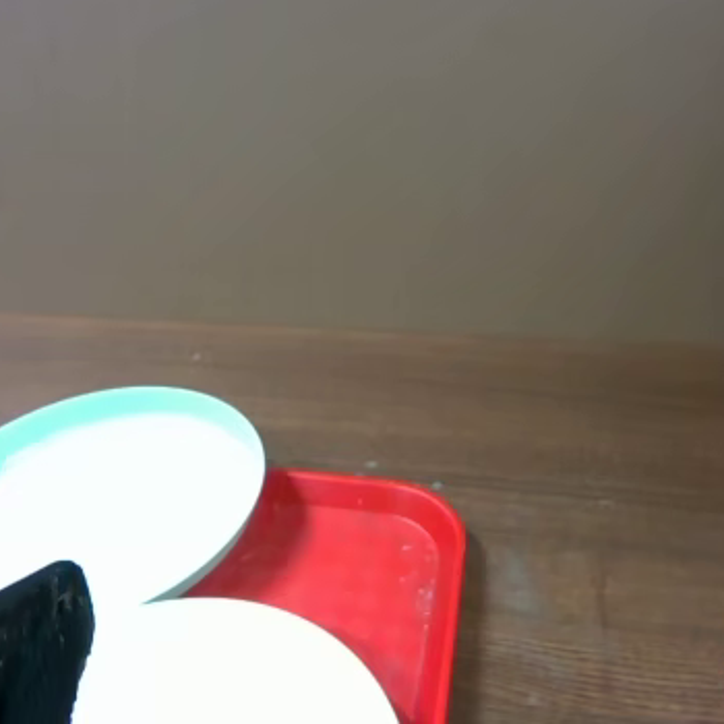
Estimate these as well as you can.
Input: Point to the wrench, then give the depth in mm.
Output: I can't see the wrench here.
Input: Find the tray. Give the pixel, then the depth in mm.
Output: x=377, y=549, 368 millimeters
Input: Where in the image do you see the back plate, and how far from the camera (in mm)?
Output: x=89, y=495, 399 millimeters
